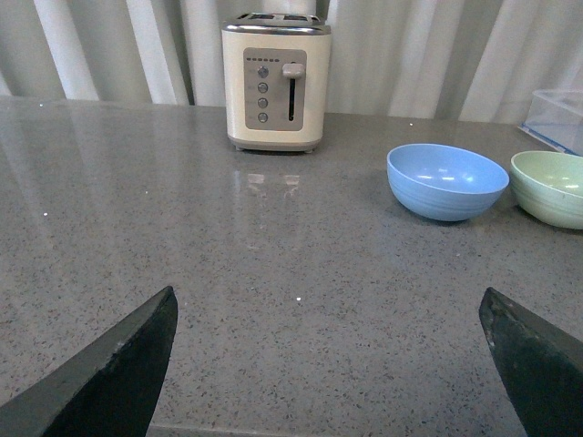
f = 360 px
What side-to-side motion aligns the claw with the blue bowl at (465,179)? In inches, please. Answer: 8.2 inches right.
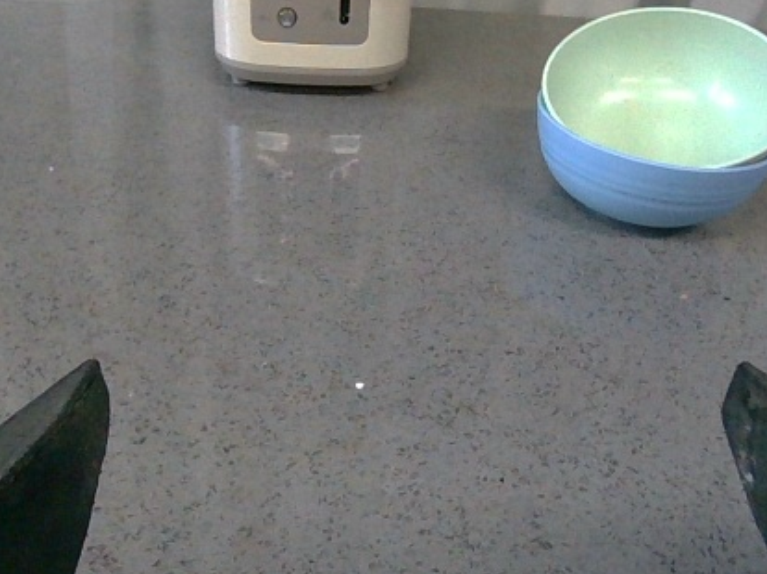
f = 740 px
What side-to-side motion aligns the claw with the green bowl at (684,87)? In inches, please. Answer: 7.9 inches right.
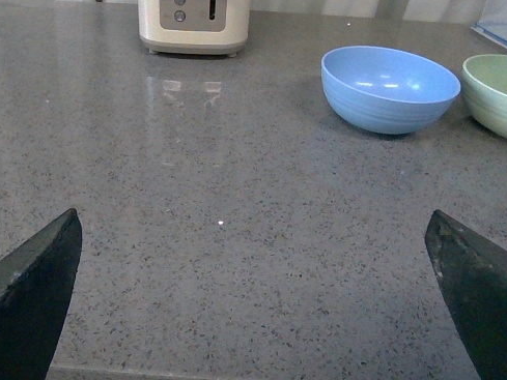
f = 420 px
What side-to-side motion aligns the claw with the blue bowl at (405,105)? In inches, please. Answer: 6.4 inches right.
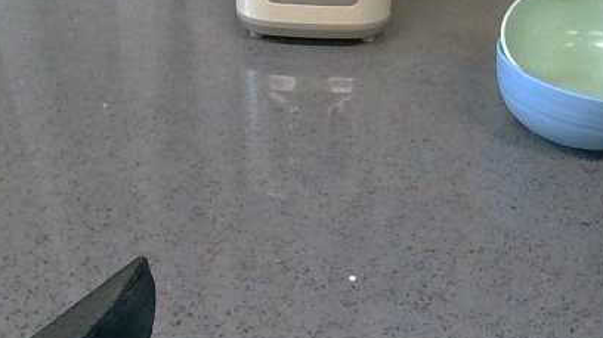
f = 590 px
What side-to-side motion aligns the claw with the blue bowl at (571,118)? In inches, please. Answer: 5.5 inches right.
